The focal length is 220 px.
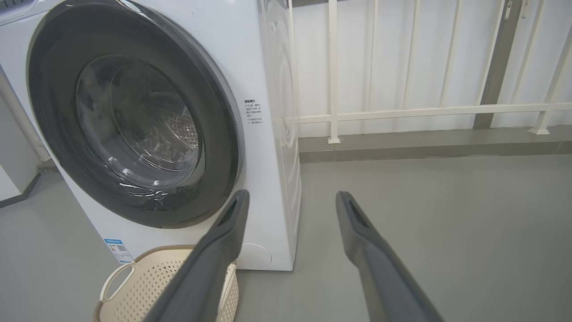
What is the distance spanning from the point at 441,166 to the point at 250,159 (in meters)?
0.989

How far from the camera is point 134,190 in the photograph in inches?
19.50

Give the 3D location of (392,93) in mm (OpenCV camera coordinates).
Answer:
(570, -357, 1158)

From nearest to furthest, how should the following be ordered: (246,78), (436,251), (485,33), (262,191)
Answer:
1. (246,78)
2. (262,191)
3. (436,251)
4. (485,33)

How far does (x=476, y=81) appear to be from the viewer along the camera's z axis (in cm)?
106.3

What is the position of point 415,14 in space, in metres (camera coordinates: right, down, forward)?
(0.604, -0.675, 0.982)

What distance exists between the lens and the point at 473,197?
78.4 cm

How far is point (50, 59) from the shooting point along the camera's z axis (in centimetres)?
38.2

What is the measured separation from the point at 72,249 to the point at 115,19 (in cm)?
88.1

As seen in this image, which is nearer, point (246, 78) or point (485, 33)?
point (246, 78)

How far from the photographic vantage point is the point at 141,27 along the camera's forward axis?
334 mm

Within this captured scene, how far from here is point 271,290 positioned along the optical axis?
562mm

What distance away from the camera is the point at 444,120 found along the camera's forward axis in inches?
47.62

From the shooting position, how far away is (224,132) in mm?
398

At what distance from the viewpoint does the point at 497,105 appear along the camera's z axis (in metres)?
1.042

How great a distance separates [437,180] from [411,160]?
205mm

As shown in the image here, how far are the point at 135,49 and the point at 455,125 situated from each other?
1477 mm

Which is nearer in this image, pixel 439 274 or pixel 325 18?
pixel 439 274

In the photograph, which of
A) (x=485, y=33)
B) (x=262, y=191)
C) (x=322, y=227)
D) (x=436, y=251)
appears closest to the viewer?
(x=262, y=191)

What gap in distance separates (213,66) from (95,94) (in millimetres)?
308

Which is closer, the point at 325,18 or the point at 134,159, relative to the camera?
the point at 134,159

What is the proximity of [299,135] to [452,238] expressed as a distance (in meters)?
0.871

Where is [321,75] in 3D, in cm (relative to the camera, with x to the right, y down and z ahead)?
(18.9, -45.3, 115.9)
